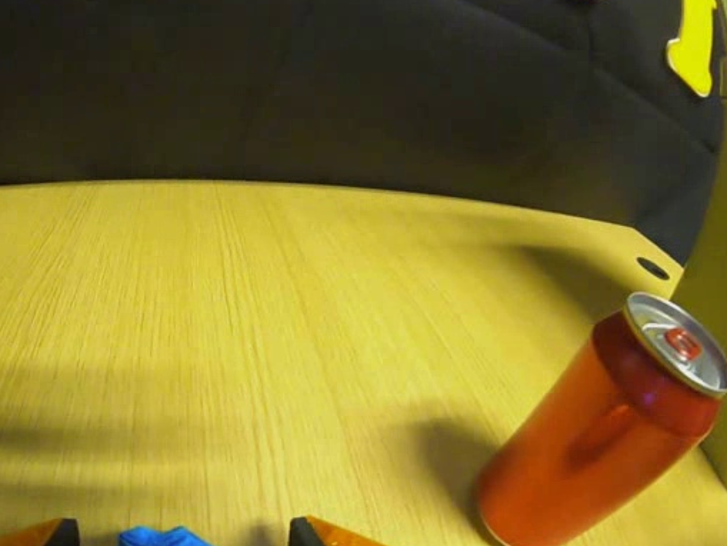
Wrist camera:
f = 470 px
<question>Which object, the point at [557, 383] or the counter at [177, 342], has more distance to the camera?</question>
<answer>The counter at [177, 342]</answer>
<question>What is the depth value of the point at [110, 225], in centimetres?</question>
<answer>Around 30.8 cm</answer>
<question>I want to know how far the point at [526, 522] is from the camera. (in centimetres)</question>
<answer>Around 15.7 cm</answer>
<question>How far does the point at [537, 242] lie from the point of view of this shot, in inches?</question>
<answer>Around 19.8 in</answer>
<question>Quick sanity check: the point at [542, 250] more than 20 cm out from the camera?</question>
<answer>Yep</answer>
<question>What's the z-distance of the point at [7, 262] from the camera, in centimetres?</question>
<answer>Around 23.6 cm</answer>
